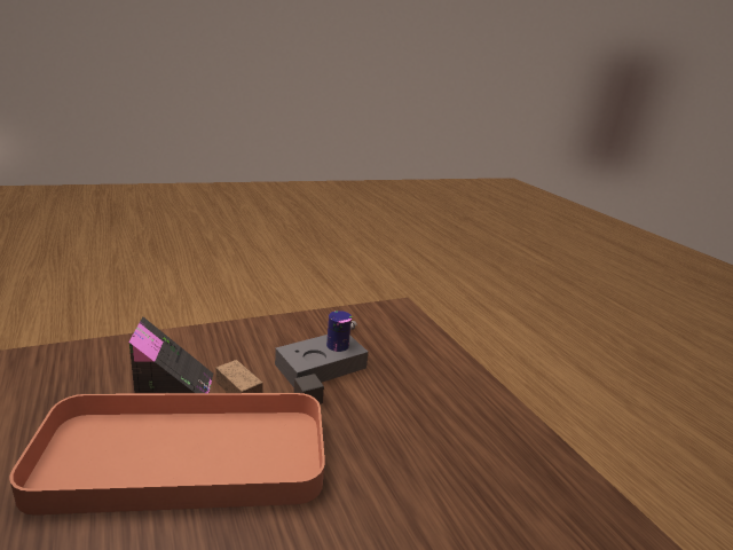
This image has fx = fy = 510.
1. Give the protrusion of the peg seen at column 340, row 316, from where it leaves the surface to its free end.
57 mm
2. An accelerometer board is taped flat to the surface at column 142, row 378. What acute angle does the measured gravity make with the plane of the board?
0 deg
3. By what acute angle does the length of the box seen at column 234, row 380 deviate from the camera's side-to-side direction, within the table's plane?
46 deg
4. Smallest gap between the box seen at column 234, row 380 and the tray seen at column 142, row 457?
14 mm
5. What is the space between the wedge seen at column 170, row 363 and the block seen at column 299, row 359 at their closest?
100 mm
